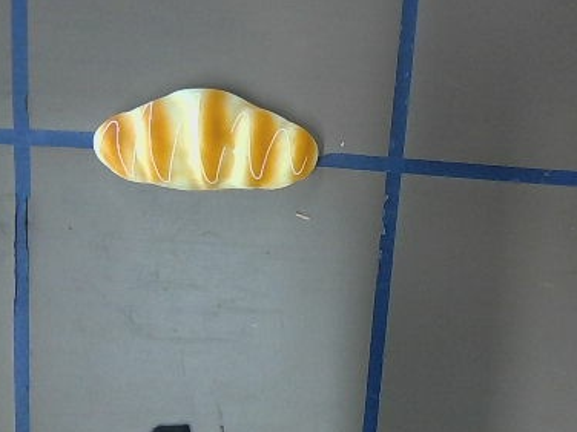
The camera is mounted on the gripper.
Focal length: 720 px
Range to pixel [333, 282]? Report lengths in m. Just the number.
0.48
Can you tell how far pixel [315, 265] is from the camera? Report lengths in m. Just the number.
0.48
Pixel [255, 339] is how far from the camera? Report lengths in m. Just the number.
0.49
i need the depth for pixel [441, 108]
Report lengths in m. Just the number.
0.46
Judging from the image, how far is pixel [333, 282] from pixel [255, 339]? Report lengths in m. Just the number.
0.07
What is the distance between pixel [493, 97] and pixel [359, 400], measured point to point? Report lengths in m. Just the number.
0.22
